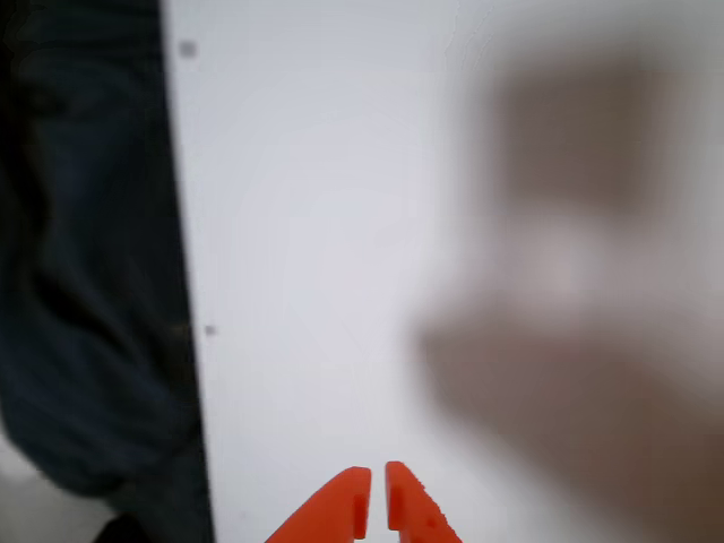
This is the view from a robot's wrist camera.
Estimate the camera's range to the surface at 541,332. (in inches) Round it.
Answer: I'd say 5 inches.
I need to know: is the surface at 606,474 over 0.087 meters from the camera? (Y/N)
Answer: Y
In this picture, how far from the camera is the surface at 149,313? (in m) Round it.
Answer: Looks like 0.38 meters.
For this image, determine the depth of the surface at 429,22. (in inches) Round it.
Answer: Maybe 5 inches.
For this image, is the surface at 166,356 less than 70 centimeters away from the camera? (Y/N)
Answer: Y
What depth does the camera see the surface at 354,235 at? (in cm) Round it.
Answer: Somewhere near 16 centimeters.
